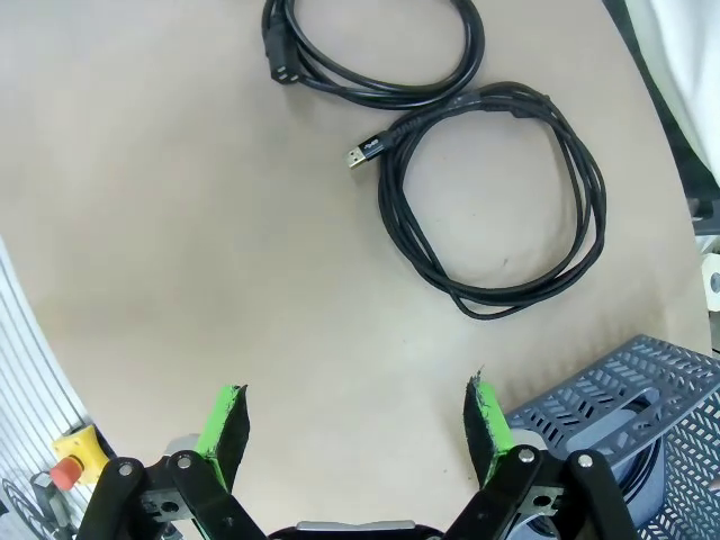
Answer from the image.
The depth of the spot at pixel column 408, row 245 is 28cm.
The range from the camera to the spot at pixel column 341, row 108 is 28cm.
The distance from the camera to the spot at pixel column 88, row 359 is 30cm.
